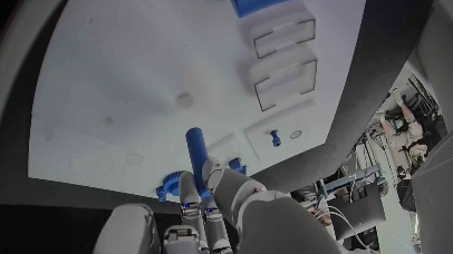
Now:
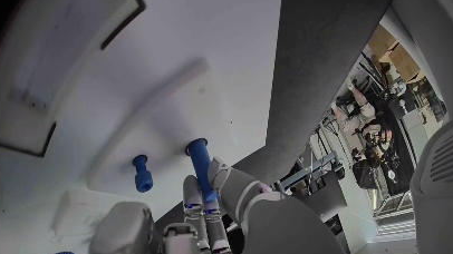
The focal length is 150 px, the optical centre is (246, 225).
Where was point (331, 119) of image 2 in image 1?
[380, 133]
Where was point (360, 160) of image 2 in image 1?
[405, 179]
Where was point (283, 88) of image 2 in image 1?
[340, 111]
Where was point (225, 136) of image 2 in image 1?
[307, 132]
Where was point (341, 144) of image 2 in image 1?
[388, 159]
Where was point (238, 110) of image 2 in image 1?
[316, 120]
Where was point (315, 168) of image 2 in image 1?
[358, 178]
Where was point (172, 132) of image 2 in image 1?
[290, 123]
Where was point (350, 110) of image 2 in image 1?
[399, 126]
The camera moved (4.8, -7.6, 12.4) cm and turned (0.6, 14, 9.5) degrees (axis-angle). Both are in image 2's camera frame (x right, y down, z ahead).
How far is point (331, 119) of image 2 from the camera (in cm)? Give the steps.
Match in image 1: (380, 133)
Lens distortion: too large to triangulate
Depth by eye: about 227.5 cm
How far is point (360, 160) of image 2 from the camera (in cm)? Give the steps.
Match in image 1: (405, 179)
Lens distortion: too large to triangulate
Depth by eye: about 222.1 cm
